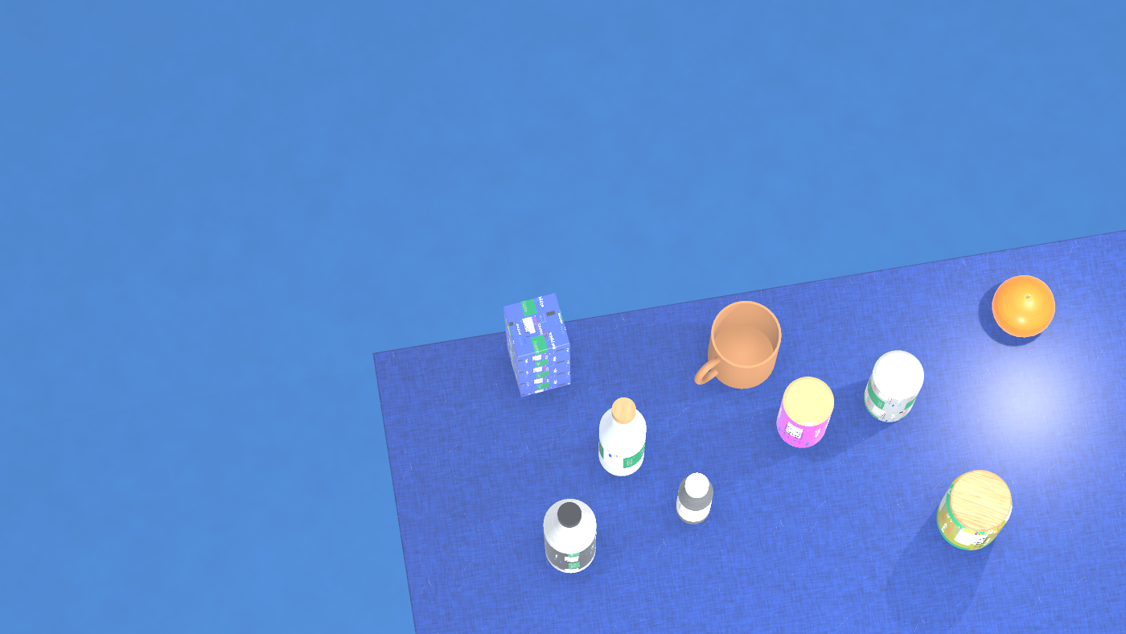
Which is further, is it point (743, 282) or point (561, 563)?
point (743, 282)

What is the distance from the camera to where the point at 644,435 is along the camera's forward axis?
128.78 inches

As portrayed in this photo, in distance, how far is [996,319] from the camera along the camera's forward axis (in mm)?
3417

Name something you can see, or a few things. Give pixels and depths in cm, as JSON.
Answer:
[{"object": "can", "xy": [893, 385], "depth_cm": 330.5}, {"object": "bottle", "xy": [694, 499], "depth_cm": 327.2}]

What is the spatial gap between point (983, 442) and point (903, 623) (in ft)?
0.88

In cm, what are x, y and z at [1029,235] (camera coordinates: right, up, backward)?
(80.8, 14.1, -444.8)

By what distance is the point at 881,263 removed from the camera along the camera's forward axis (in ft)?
14.55

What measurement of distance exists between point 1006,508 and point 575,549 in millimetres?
551

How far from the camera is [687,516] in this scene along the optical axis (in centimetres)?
334.4

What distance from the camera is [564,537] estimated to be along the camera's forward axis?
10.520 ft

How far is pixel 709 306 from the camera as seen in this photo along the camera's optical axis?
346.6 cm

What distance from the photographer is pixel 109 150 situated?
450.9 centimetres

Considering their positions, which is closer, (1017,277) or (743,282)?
(1017,277)

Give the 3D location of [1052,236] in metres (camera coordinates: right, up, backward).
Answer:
(0.848, 0.139, -4.447)

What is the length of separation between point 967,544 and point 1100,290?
0.41 meters

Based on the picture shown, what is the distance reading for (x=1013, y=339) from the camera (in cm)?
344.9

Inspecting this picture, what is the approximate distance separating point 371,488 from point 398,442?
0.93 m
